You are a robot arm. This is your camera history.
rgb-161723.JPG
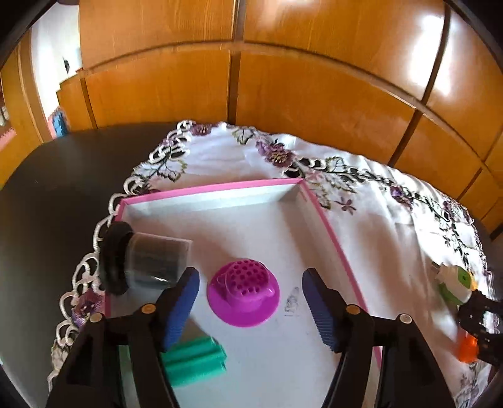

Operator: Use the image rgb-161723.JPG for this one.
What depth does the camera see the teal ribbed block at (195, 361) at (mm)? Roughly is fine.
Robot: In camera coordinates, the teal ribbed block at (195, 361) has a depth of 86 millimeters.
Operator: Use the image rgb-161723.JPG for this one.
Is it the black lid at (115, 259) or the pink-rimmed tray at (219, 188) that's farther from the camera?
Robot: Comparing the pink-rimmed tray at (219, 188) and the black lid at (115, 259), the more distant object is the pink-rimmed tray.
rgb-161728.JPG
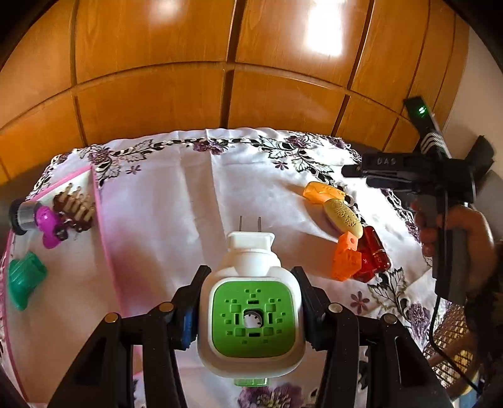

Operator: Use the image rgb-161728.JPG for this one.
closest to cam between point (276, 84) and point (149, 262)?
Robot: Between point (276, 84) and point (149, 262), the one more in the foreground is point (149, 262).
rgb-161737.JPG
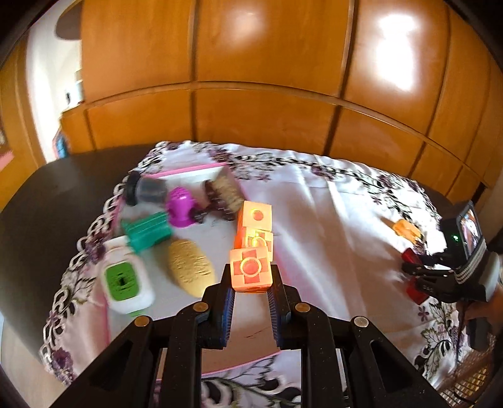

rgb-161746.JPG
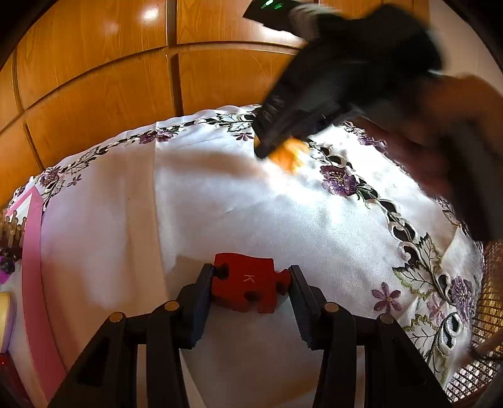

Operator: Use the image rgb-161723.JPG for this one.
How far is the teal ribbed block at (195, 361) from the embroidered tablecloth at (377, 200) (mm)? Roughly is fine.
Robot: Measured in 3D, the distance from the teal ribbed block at (195, 361) to the embroidered tablecloth at (377, 200) is 290 millimeters.
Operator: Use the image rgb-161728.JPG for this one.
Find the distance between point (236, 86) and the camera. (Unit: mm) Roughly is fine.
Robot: The estimated depth of point (236, 86) from the camera is 392 millimeters.
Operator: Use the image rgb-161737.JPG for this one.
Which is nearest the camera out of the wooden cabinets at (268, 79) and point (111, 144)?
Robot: Of the wooden cabinets at (268, 79) and point (111, 144), the lower depth value goes to the wooden cabinets at (268, 79).
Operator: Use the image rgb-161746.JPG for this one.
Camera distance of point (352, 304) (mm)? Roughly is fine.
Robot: The photo places point (352, 304) at a depth of 107 millimeters.
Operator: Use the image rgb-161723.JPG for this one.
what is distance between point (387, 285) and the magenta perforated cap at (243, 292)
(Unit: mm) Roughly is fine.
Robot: The estimated distance from the magenta perforated cap at (243, 292) to point (387, 285) is 162 millimeters.
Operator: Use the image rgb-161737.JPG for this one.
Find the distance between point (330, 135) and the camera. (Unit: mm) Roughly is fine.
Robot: Seen from the camera, point (330, 135) lies at a depth of 482 millimeters.
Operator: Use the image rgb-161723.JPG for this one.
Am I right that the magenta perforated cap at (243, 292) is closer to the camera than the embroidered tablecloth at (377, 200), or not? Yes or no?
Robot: yes
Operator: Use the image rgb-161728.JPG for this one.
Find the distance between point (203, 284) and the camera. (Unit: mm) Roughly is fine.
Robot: Point (203, 284) appears at a camera distance of 87 millimeters.
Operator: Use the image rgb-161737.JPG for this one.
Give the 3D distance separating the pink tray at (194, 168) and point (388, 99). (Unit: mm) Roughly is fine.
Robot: As the crow flies, the pink tray at (194, 168) to point (388, 99) is 567 millimeters.
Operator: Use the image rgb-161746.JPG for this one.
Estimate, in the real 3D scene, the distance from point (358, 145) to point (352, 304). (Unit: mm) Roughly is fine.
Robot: Point (358, 145) and point (352, 304) are 286 millimeters apart.
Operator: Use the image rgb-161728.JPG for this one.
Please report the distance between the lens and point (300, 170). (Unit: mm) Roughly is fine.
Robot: Measured from the camera, point (300, 170) is 349 millimeters away.
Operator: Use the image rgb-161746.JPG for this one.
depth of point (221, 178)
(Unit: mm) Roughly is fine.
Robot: The distance between the camera and point (221, 178) comes out to 195 millimeters.
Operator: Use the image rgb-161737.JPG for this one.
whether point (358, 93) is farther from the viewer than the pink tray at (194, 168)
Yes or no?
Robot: yes
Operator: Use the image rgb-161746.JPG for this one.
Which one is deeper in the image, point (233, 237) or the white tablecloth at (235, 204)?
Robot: Of the white tablecloth at (235, 204) and point (233, 237), the more distant from the viewpoint is the white tablecloth at (235, 204).
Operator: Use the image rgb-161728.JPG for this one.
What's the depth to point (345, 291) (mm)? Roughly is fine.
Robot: Point (345, 291) is at a depth of 195 millimeters.
